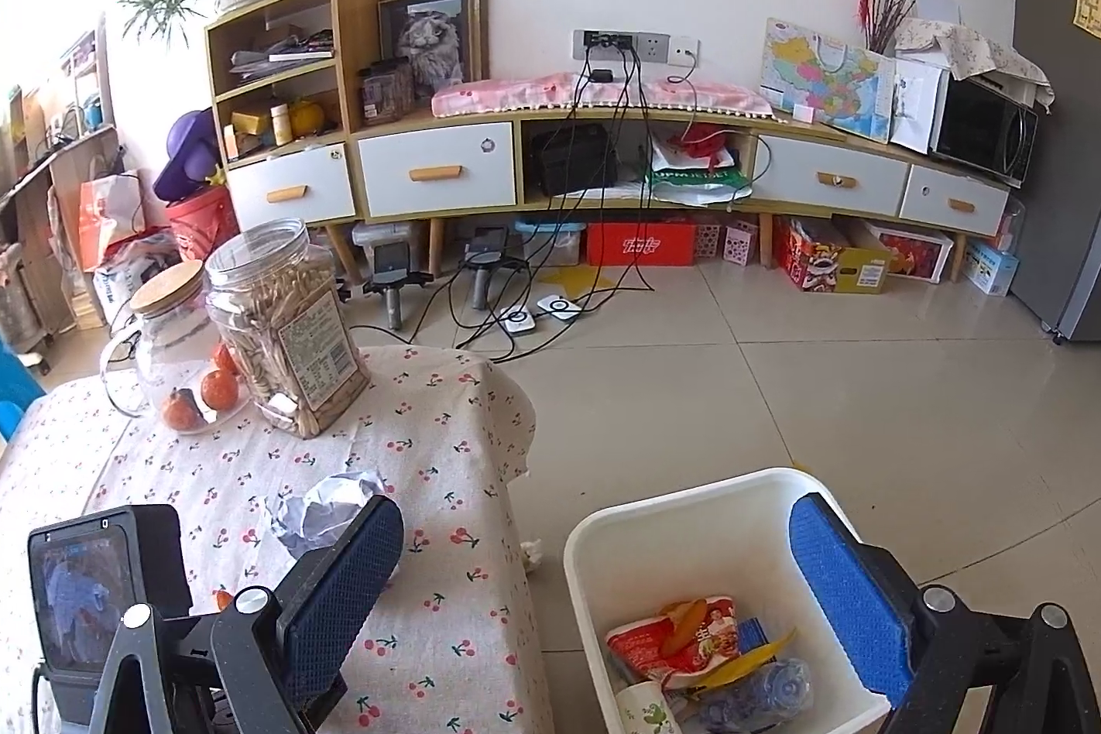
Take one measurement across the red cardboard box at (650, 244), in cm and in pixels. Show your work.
Real size ≈ 28.0 cm
Opposite edges: (586, 244), (694, 244)
Size in the image = 694 - 586 = 108 px
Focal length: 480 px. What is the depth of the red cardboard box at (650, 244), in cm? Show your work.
Distance from the camera = focal length × real size / size in the image = 480 × 28.0 / 108 = 124.4 cm
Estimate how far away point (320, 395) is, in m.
0.321
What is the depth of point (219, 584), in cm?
21.6
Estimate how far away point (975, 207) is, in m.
1.071
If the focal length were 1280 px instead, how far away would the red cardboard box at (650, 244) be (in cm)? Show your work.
Distance from the camera = focal length × real size / size in the image = 1280 × 28.0 / 108 = 331.9 cm
